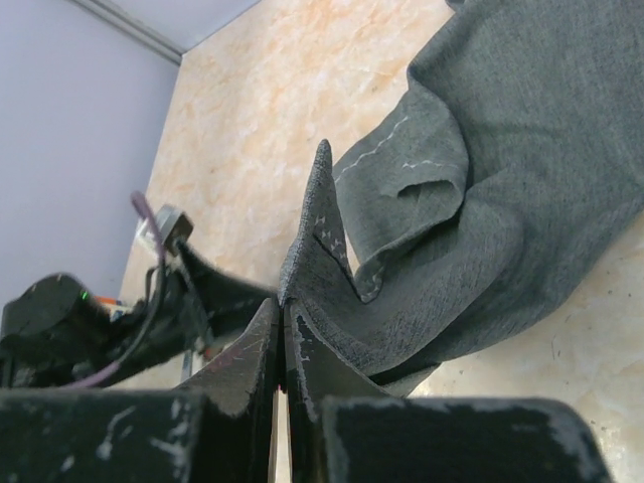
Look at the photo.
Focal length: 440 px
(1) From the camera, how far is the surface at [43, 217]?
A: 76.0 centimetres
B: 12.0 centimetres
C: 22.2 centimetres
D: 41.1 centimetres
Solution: A
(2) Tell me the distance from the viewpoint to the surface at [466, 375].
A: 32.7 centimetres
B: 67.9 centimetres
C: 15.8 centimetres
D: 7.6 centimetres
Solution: A
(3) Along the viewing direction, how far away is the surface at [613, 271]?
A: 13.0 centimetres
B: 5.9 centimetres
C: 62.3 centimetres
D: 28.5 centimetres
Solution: D
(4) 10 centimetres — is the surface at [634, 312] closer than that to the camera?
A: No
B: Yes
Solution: A
